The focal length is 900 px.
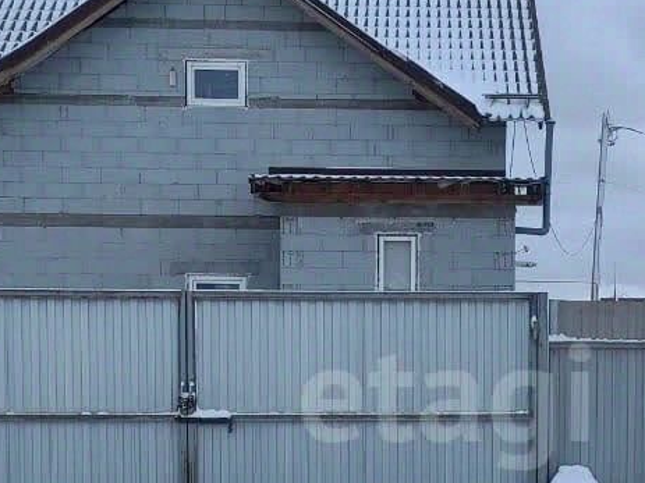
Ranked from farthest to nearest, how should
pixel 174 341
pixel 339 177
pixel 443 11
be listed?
pixel 443 11 → pixel 339 177 → pixel 174 341

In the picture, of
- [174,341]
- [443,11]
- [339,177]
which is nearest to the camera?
[174,341]

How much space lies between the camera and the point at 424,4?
1384 centimetres

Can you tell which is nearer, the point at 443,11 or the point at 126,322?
the point at 126,322

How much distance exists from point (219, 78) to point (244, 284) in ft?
9.65

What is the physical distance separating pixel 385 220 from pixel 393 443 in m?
5.21

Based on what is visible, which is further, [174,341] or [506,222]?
[506,222]

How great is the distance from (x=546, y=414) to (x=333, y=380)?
1.64 meters

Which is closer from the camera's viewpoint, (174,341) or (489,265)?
(174,341)

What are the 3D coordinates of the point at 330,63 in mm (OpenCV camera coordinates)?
(147, -2507, 12761)

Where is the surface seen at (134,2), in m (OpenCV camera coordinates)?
(-2.55, -3.33, 12.99)

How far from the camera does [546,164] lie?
12.4 meters

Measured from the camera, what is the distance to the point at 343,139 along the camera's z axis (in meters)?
12.7

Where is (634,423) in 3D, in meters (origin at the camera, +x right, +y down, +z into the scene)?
(2.39, 1.40, 6.67)

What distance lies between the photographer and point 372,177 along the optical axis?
37.6ft

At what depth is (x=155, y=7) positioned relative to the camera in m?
13.0

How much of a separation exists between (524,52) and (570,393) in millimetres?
7415

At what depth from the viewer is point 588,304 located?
663cm

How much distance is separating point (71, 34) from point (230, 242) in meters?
3.48

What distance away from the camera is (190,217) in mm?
12876

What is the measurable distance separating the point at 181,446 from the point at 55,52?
7.64 meters

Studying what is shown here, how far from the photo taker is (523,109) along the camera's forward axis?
39.2 feet

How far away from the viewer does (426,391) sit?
6.88 m
